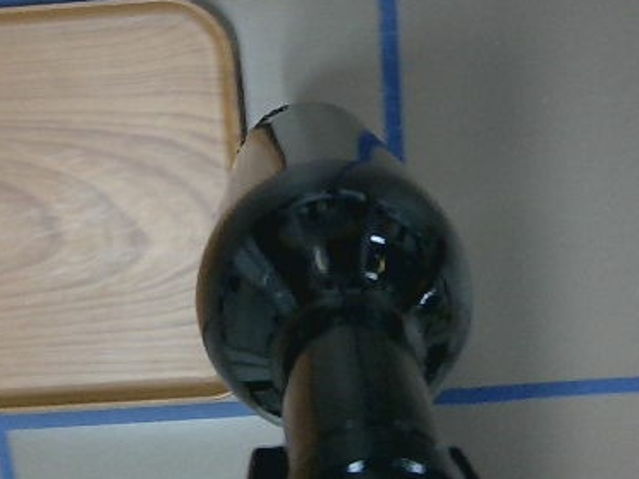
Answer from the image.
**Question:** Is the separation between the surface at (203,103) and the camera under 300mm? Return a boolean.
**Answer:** false

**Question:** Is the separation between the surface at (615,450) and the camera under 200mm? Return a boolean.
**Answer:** false

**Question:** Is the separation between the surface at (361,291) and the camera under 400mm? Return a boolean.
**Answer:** true

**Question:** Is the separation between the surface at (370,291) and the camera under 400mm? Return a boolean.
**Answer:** true

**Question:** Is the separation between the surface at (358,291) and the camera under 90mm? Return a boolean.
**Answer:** false

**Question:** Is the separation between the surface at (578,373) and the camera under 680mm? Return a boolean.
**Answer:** true

